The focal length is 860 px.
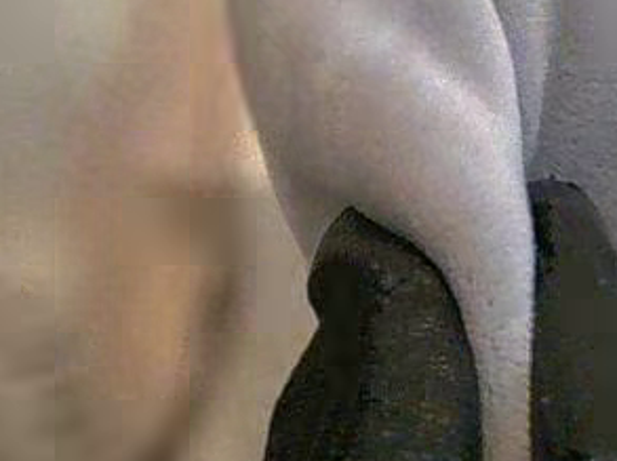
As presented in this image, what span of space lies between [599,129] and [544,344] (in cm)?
3.9

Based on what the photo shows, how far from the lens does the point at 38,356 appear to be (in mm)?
261

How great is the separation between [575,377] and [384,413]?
0.047ft

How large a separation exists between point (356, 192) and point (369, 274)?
0.012 m

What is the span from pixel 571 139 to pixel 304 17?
34mm

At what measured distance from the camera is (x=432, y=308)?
0.070 m

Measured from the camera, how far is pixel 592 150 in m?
0.095

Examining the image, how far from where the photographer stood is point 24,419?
24.1 centimetres

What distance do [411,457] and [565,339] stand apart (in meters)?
0.015

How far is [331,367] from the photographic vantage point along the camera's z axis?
0.068 m

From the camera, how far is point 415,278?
0.241 feet

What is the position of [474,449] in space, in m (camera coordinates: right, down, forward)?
(0.012, 0.016, 0.063)

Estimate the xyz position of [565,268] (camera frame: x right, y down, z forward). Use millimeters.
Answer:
(21, 3, 70)

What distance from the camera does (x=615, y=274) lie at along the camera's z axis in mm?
69

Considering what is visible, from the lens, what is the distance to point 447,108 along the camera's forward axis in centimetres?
8.1

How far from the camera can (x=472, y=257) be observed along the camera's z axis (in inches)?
2.81

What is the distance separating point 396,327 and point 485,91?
1.12 inches

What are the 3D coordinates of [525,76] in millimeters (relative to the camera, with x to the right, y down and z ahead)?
(25, -17, 95)
